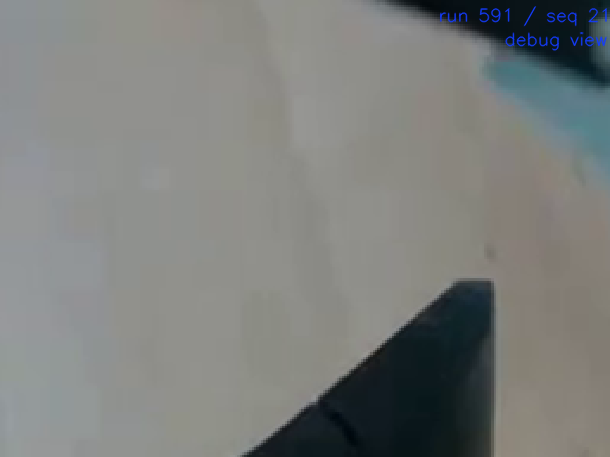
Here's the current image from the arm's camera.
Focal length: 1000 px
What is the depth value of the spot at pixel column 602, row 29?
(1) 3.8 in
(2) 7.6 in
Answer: 1
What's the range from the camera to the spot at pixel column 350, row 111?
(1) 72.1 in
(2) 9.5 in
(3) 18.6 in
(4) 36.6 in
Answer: 2
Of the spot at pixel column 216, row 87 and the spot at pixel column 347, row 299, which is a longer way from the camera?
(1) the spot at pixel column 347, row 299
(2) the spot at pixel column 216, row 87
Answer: 2
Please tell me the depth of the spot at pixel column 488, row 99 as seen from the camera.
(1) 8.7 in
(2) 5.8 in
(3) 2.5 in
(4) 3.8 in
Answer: 1
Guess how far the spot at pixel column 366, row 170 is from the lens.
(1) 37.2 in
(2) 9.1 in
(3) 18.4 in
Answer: 2
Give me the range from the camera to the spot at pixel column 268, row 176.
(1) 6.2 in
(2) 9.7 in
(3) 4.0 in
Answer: 2
